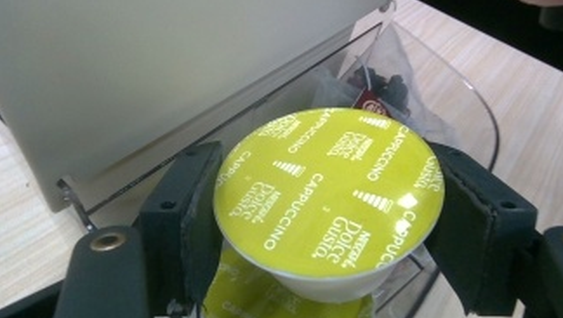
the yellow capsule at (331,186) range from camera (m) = 0.08
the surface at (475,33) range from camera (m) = 0.44
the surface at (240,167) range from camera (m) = 0.09
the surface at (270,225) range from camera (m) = 0.07
